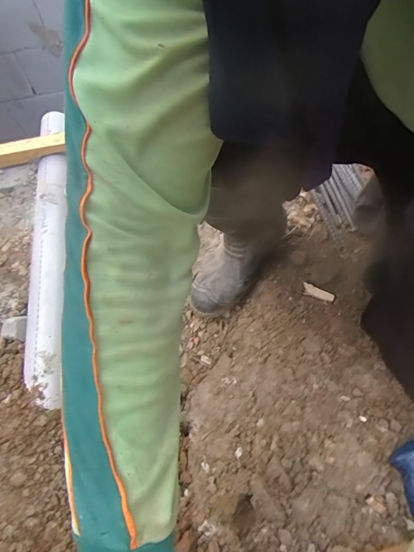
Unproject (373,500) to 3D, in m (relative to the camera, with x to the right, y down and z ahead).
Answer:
(0.202, 0.272, 0.412)

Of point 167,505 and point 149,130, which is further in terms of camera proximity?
point 167,505

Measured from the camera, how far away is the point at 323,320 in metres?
0.57

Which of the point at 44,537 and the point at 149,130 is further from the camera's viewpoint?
the point at 44,537

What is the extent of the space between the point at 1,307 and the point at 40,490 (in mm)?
360

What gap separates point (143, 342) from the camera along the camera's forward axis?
0.23 metres

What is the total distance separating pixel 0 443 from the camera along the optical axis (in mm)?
525

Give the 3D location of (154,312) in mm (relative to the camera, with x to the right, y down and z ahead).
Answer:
(-37, 26, 237)

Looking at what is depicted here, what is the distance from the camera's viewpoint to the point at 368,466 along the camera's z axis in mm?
422

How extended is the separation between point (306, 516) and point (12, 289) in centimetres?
65.4

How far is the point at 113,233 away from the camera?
0.23 metres

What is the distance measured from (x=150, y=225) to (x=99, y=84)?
0.291ft

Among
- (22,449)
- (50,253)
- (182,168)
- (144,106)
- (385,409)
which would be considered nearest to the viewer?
(144,106)

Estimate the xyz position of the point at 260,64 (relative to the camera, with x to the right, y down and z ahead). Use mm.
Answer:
(29, -115, 184)

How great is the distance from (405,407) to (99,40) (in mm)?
513

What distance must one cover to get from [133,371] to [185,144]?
0.498 ft

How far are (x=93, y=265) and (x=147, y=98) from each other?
0.11 metres

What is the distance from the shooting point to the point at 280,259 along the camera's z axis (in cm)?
69.3

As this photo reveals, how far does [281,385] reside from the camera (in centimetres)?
51.9

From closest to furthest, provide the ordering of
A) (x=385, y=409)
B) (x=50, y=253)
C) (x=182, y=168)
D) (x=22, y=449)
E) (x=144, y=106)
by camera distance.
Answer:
(x=144, y=106)
(x=182, y=168)
(x=385, y=409)
(x=22, y=449)
(x=50, y=253)

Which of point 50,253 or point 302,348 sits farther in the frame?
point 50,253

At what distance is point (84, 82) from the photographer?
199 mm

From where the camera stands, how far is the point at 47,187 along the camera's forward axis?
0.78 meters
